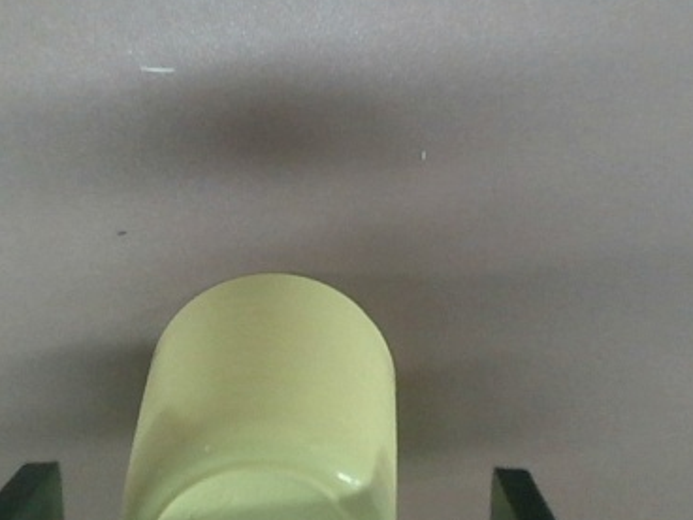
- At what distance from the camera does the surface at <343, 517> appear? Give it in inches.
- around 5.7 in
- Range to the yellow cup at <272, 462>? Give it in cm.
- around 14.2 cm
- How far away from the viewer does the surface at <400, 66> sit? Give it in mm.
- around 208 mm
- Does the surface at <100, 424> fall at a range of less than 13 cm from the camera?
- no
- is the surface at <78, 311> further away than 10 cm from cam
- yes
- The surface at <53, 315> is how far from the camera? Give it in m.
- around 0.219 m
